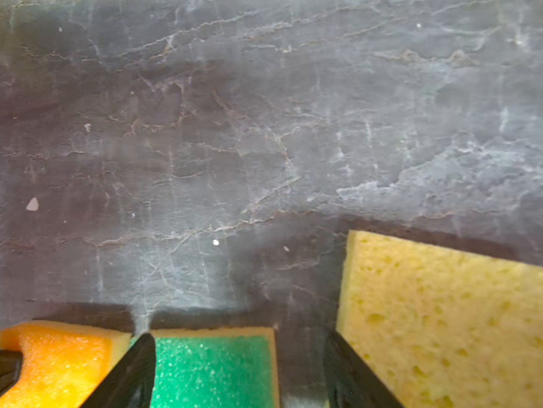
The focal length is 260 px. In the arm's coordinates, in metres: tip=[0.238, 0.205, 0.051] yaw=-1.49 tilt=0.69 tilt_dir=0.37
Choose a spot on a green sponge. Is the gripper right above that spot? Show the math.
Green sponge: pixel (216, 389)
Spot straight below the gripper: (245, 328)
Error right in the image ≈ -0.013 m
Error up in the image ≈ -0.022 m
Image right, in the arm's axes = (cos(yaw), sin(yaw)) = (cos(-1.49), sin(-1.49)) = (0.081, -0.997)
Image up, in the arm's axes = (-sin(yaw), cos(yaw)) = (0.997, 0.081)
Move = error right * image right + error up * image up = -0.013 * (0.081, -0.997) + (-0.022) * (0.997, 0.081) = (-0.023, 0.011) m
Target = tip + move = (0.238, 0.205) + (-0.023, 0.011) = (0.215, 0.216) m
Distance to move = sqrt((-0.023)^2 + 0.011^2) = 0.025 m
Lined up (within 0.02 m)? 0.025 >= 0.02, so no
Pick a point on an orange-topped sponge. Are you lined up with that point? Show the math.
Orange-topped sponge: pixel (71, 354)
Spot straight below the gripper: (245, 328)
Error right in the image ≈ -0.086 m
Error up in the image ≈ -0.014 m
Image right, in the arm's axes = (cos(yaw), sin(yaw)) = (cos(-1.49), sin(-1.49)) = (0.081, -0.997)
Image up, in the arm's axes = (-sin(yaw), cos(yaw)) = (0.997, 0.081)
Move = error right * image right + error up * image up = -0.086 * (0.081, -0.997) + (-0.014) * (0.997, 0.081) = (-0.021, 0.085) m
Target = tip + move = (0.238, 0.205) + (-0.021, 0.085) = (0.217, 0.290) m
Distance to move = sqrt((-0.021)^2 + 0.085^2) = 0.088 m
Lined up (within 0.02 m)? 0.088 >= 0.02, so no
